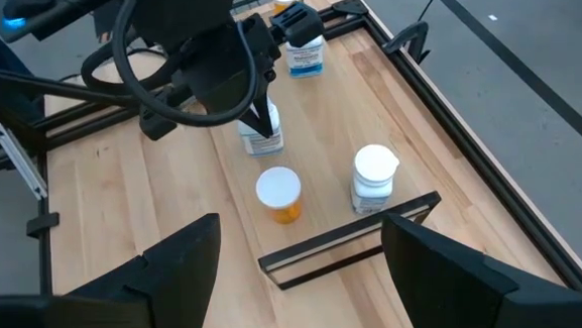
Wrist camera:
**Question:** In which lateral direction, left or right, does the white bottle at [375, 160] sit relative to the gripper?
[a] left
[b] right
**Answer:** b

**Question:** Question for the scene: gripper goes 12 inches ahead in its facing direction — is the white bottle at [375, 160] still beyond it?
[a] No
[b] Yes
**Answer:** a

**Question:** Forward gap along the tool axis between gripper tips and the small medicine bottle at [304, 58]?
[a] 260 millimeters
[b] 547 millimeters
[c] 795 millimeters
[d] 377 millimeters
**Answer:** d

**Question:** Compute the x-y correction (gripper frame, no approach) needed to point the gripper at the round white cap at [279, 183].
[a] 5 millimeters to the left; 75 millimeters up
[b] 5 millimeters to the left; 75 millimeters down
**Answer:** b

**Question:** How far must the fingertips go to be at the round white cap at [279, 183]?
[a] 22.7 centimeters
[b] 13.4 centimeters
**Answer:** a

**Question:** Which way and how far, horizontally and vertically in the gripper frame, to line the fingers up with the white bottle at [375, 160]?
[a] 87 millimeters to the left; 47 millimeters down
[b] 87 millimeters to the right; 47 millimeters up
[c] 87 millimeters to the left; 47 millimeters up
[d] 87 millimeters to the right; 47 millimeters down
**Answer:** d

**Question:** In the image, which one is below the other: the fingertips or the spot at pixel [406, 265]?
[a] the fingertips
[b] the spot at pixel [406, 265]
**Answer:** b

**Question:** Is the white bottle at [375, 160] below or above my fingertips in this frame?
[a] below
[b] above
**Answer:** b

